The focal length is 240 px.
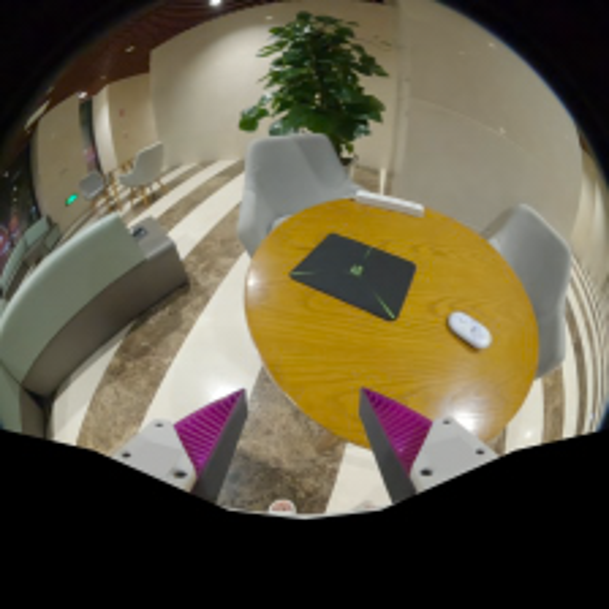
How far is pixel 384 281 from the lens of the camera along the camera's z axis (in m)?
0.505

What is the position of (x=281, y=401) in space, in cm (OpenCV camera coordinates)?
(-11.6, 48.0, 110.6)

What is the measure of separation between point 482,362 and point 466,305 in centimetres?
14.8

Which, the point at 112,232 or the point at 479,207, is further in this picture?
the point at 479,207

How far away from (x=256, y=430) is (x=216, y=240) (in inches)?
63.98

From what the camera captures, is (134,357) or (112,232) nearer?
(112,232)

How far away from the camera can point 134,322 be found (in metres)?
1.382

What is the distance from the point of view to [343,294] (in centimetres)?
48.2

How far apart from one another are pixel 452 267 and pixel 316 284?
14.70 inches

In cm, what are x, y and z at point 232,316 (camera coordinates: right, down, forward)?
(-45.3, 8.1, 144.2)

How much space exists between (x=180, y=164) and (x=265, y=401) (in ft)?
16.786

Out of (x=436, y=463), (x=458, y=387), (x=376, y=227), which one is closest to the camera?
(x=436, y=463)

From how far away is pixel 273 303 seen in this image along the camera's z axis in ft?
1.556

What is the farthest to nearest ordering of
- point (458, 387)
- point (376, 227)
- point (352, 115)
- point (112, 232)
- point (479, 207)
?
point (352, 115), point (479, 207), point (112, 232), point (376, 227), point (458, 387)

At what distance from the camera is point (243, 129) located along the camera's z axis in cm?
147.0

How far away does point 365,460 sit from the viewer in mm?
905

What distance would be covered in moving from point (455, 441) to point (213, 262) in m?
1.923

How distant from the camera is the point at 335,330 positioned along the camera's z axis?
1.413ft

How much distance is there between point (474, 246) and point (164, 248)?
60.90 inches

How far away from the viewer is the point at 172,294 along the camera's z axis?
155.0cm

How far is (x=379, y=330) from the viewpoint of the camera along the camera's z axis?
0.428m

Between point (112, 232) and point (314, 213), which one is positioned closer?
point (314, 213)

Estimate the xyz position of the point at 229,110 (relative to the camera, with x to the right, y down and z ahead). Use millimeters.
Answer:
(-1309, -3370, 2915)
